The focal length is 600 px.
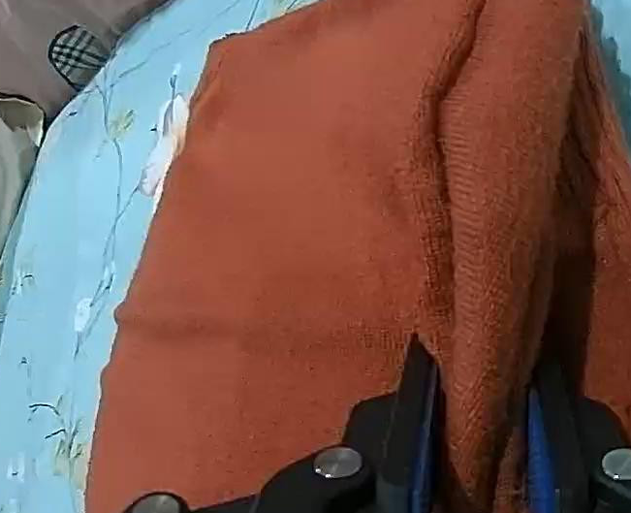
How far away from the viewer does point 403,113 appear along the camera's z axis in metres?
0.13

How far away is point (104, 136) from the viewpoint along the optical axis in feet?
1.69

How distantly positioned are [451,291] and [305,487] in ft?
0.16

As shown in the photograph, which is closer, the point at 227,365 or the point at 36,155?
the point at 227,365

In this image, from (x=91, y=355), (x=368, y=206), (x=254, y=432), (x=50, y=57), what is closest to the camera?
(x=368, y=206)

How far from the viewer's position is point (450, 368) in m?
0.10

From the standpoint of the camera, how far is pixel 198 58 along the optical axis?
39.9 centimetres

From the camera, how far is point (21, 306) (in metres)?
0.61

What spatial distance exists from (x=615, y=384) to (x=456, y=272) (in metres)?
0.04

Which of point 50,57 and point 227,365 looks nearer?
point 227,365

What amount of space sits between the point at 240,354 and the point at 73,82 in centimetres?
59.5

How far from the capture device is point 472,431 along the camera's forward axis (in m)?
0.09

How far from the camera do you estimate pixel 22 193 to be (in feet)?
2.52

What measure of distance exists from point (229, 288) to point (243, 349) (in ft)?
0.08

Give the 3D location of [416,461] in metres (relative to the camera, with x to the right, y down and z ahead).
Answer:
(0.013, 0.030, 0.082)

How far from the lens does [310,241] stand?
170 millimetres

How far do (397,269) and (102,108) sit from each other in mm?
487

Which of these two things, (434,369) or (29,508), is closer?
(434,369)

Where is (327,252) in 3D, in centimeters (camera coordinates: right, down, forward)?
(0.3, -0.1, 16.3)

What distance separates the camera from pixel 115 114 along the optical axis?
0.51 meters

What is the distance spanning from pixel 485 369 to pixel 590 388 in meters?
0.03

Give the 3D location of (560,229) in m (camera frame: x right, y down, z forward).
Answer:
(0.050, -0.005, 0.113)

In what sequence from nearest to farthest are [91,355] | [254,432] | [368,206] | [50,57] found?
1. [368,206]
2. [254,432]
3. [91,355]
4. [50,57]
